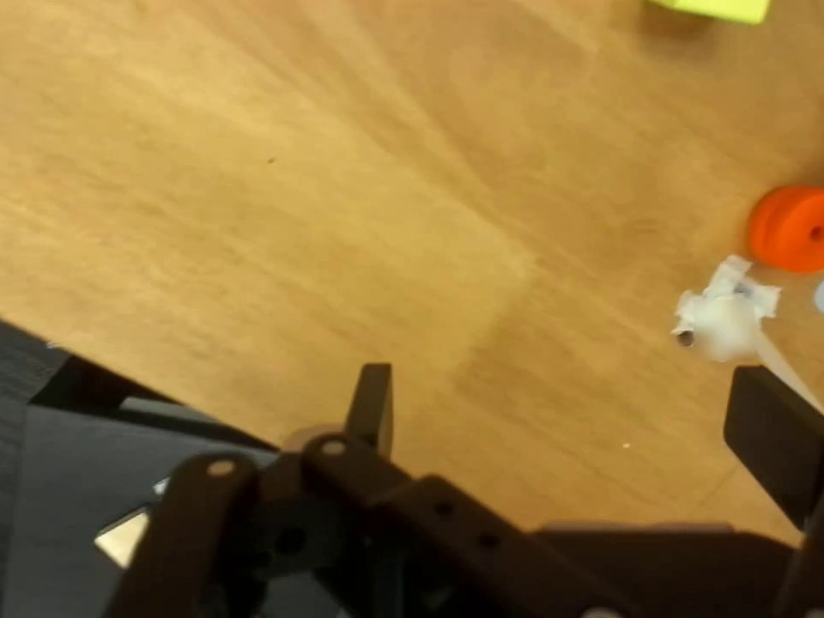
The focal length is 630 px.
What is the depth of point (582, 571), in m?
0.077
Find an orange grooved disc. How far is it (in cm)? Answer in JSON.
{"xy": [803, 231], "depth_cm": 26.6}
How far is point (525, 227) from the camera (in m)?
0.268
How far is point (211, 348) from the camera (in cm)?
26.8
